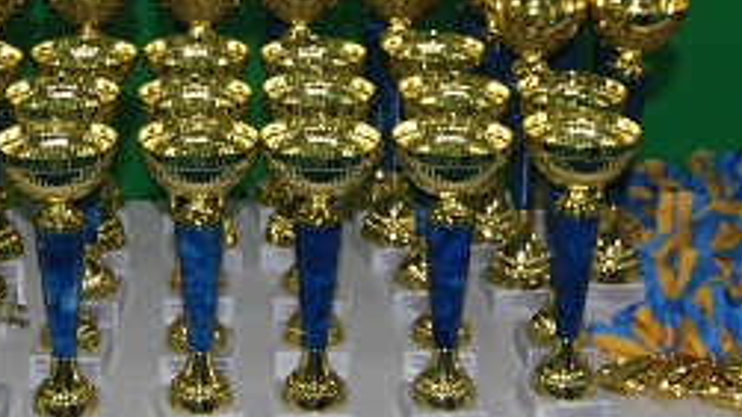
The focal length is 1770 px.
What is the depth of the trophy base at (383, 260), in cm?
167.7
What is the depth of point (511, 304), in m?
1.79
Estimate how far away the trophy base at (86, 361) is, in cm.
145.2
